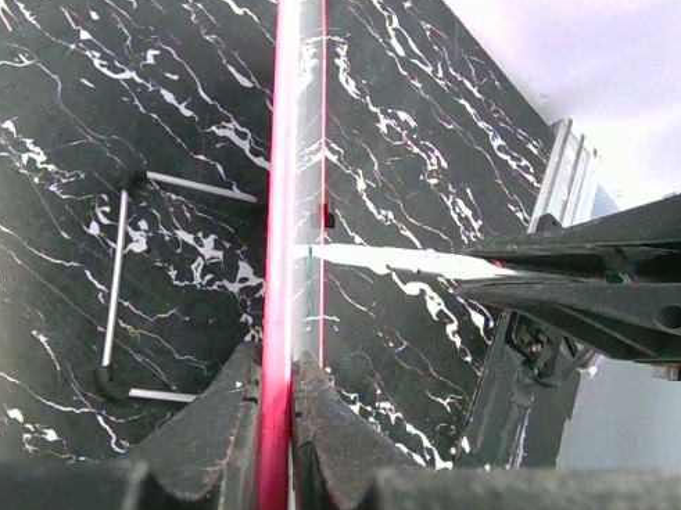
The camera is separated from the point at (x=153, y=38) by 45 cm.
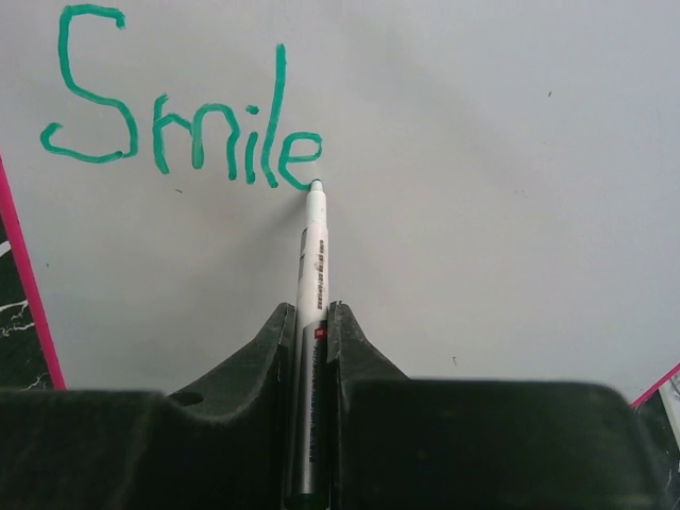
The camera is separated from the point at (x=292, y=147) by 18 cm.
